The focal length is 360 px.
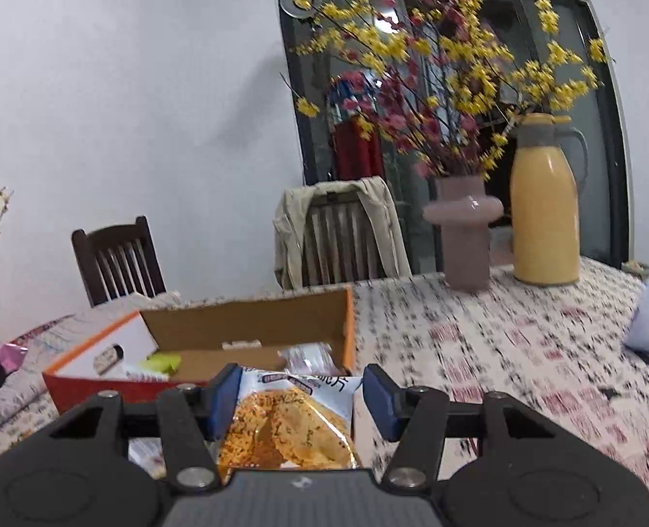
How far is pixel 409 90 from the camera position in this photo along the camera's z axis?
0.564 meters

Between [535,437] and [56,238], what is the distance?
44.84 inches

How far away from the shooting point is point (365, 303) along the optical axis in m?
0.627

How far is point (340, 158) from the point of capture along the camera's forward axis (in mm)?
1565

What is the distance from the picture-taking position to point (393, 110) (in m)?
0.595

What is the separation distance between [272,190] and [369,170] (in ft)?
2.300

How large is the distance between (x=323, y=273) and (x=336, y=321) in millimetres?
1037

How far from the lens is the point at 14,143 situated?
669 millimetres

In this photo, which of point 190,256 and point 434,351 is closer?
point 434,351

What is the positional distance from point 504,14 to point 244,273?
2650 mm

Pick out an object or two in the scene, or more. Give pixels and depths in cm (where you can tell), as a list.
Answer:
- patterned cloth [519,349]: 37.3 cm
- pink packet [7,356]
- orange cracker packet [287,431]: 10.9 cm

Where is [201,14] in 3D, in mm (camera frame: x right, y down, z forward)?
(-738, -1591, 1771)

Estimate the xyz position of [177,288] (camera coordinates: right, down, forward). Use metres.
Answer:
(-0.668, 0.110, 1.541)

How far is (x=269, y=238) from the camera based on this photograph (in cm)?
204.4

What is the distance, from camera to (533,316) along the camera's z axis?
450 millimetres

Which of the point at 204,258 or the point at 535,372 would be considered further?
the point at 204,258

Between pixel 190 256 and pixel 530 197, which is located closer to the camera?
pixel 530 197

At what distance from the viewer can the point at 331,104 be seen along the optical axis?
1.509 meters
